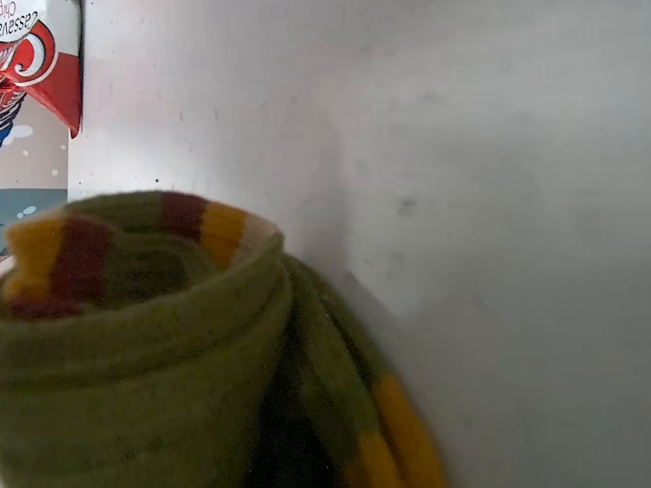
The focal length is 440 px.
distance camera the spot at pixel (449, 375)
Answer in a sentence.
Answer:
From the lens, the spot at pixel (449, 375) is about 7.6 cm away.
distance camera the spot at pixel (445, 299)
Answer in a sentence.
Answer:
From the lens, the spot at pixel (445, 299) is about 7.5 cm away.
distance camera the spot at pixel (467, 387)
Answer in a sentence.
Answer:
From the lens, the spot at pixel (467, 387) is about 7.3 cm away.
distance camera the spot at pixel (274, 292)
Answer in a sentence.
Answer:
From the lens, the spot at pixel (274, 292) is about 8.1 cm away.
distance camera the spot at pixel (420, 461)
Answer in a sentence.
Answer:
From the lens, the spot at pixel (420, 461) is about 7.6 cm away.
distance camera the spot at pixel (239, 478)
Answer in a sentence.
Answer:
From the lens, the spot at pixel (239, 478) is about 7.6 cm away.
